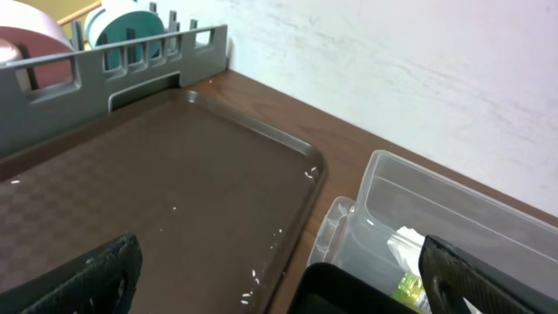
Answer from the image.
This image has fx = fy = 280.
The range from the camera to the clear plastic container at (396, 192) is 351 mm.
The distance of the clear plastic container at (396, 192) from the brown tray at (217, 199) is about 219 mm.
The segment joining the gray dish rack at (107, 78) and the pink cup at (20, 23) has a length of 103 mm.
